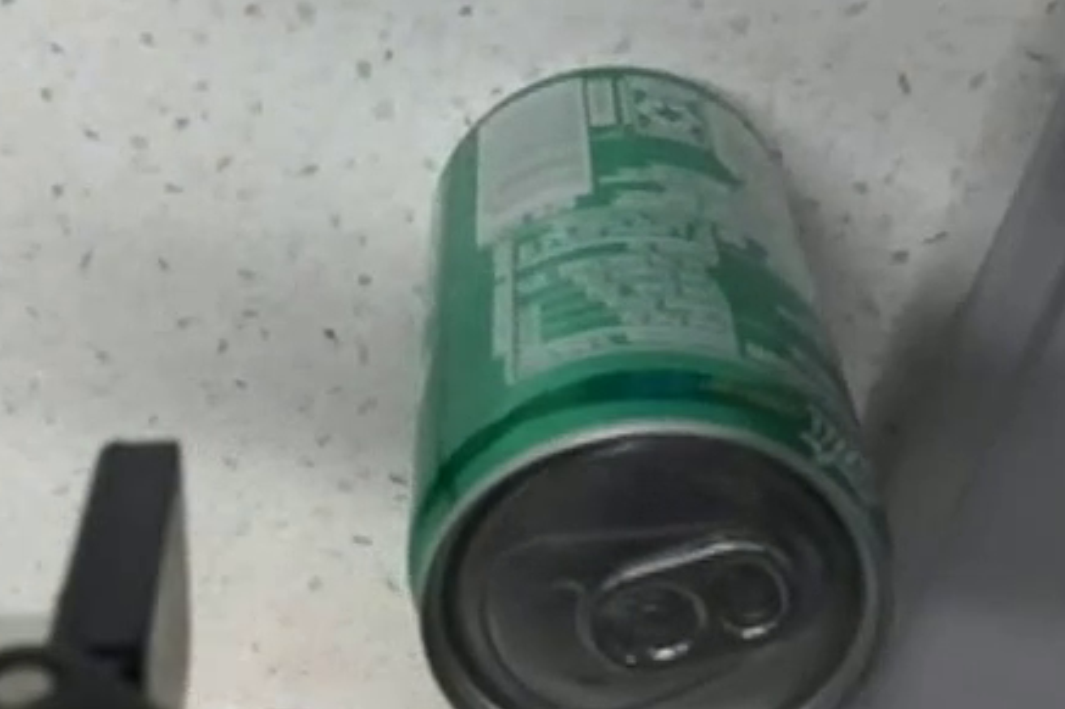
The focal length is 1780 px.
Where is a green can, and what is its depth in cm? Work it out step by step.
Location: (620, 261)
Opposite edges: (417, 427), (861, 427)
Size in pixels = 861 − 417 = 444 px
Physical size ≈ 5.2 cm
Depth = focal length × physical size ÷ size in pixels = 1780 × 5.2 ÷ 444 = 20.8 cm
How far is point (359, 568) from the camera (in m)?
0.335
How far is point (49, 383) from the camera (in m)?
0.319
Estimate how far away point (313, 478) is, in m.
0.325
